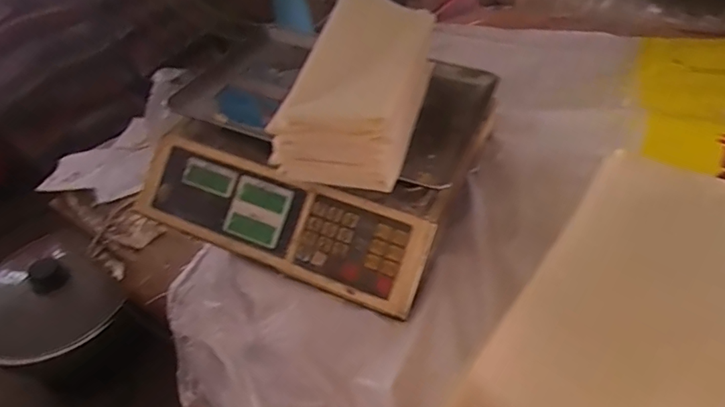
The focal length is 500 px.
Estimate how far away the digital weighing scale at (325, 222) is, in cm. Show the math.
Endpoints: (167, 103), (452, 200)
True span: about 36.2 cm
Apparent span = sqrt((452 - 167)^2 + (200 - 103)^2) = 301 px
Depth = focal length * true span / apparent span = 500 * 36.2 / 301 = 60.1 cm
